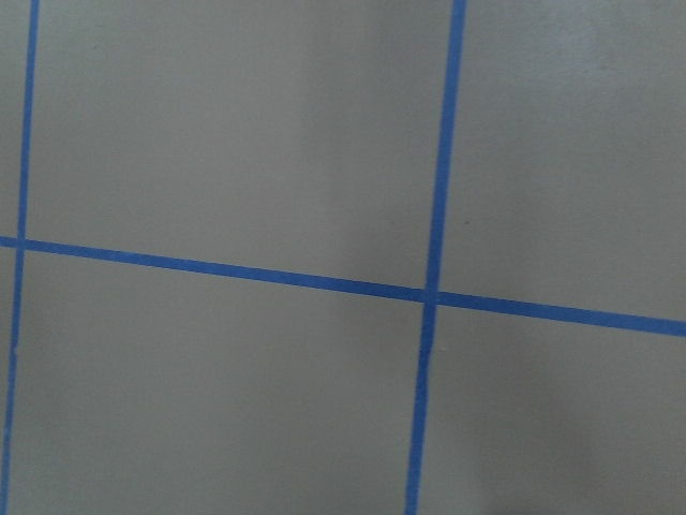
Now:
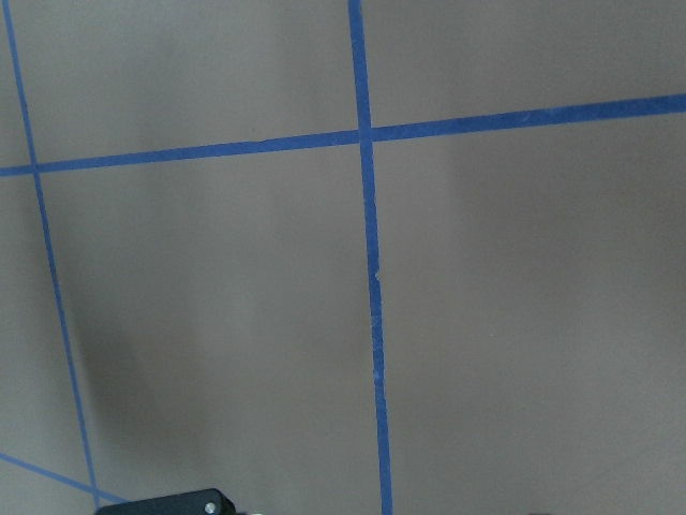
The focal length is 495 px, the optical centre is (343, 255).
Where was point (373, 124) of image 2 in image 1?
[26, 237]
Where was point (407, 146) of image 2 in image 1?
[46, 257]
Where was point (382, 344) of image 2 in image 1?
[12, 406]
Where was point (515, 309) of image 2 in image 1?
[97, 388]
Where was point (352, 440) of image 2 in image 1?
out of view
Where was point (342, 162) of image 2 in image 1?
[3, 260]
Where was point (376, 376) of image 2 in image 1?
[6, 432]
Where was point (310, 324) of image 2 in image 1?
out of view
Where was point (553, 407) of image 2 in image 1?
[114, 465]
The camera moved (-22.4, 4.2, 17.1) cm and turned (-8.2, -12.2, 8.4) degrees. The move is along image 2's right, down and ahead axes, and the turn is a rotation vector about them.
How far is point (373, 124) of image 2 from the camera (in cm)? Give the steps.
Match in image 1: (26, 237)
Lens distortion: small
Without the rotation = (26, 237) rotated by (8.2, 12.2, -8.4) degrees = (152, 206)
Parallax in x = 152 - 373 = -221 px
Pixels from centre = 152 - 343 = -191 px
Depth = (focal length * move right - pixels from centre * move ahead) / parallax = (495 * (-22.4) - (-191) * 17.1) / (-221) = (-11088 - (-3266.1)) / (-221) = -7821.9 / (-221) = 35.4 cm
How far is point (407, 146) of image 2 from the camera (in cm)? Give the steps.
Match in image 1: (46, 257)
Lens distortion: small
Without the rotation = (46, 257) rotated by (8.2, 12.2, -8.4) degrees = (172, 221)
Parallax in x = 172 - 407 = -235 px
Pixels from centre = 172 - 343 = -171 px
Depth = (focal length * move right - pixels from centre * move ahead) / parallax = (495 * (-22.4) - (-171) * 17.1) / (-235) = (-11088 - (-2924.1)) / (-235) = -8163.9 / (-235) = 34.7 cm
